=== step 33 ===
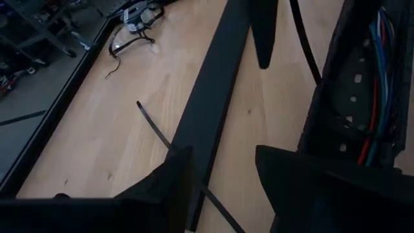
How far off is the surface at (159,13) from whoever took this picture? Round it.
Roughly 44 cm
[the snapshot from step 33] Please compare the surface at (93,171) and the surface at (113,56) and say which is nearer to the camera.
The surface at (93,171)
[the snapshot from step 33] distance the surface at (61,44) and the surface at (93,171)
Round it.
Roughly 332 cm
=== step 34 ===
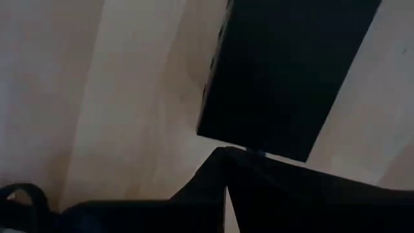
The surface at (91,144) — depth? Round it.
Roughly 14 cm
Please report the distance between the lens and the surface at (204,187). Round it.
Roughly 6 cm
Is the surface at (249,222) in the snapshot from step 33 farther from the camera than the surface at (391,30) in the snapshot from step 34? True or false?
True
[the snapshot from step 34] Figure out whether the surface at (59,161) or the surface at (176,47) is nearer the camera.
The surface at (176,47)
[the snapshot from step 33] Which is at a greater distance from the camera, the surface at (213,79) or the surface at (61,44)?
The surface at (61,44)
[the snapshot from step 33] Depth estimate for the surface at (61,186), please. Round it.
Roughly 26 cm
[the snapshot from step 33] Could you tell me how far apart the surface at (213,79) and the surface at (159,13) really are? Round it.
Roughly 27 cm
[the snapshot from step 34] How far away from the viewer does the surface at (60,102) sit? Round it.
Roughly 13 cm
